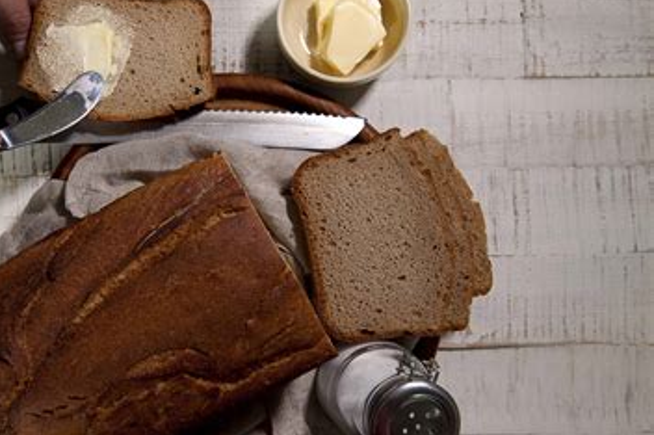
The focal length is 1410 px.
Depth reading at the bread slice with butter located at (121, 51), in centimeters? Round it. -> Approx. 88 cm
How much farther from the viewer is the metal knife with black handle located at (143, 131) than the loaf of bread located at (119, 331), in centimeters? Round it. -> Approx. 12 cm
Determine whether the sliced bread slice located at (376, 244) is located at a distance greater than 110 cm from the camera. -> No
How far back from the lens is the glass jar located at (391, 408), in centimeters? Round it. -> Approx. 72 cm
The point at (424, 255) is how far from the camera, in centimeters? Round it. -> Approx. 85 cm
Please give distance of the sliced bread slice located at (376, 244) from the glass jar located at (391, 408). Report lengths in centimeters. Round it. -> Approx. 15 cm
